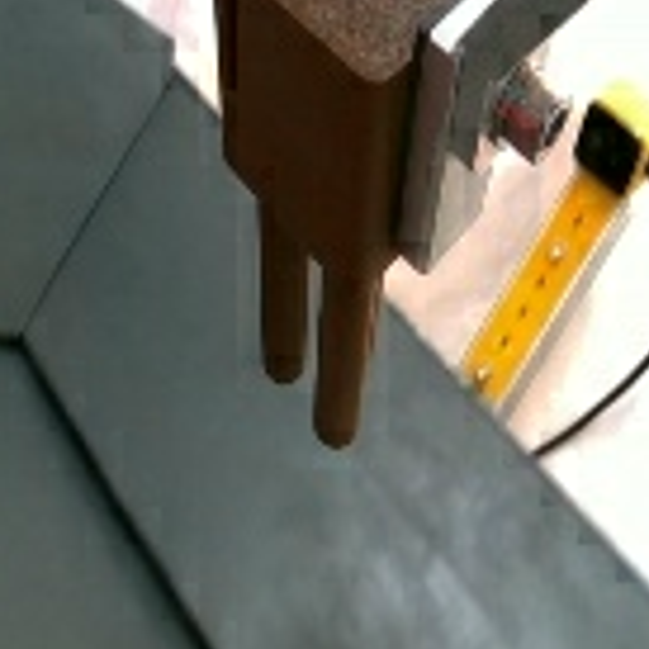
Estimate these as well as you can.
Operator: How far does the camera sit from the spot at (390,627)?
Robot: 391 millimeters
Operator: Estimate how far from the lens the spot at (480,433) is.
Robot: 455 millimeters
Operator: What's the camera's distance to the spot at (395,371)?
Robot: 471 millimeters
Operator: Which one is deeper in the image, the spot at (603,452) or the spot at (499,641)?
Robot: the spot at (603,452)
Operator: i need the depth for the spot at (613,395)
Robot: 519 millimeters
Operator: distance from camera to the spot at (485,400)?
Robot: 522 millimeters
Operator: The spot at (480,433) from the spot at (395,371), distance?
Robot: 59 millimeters
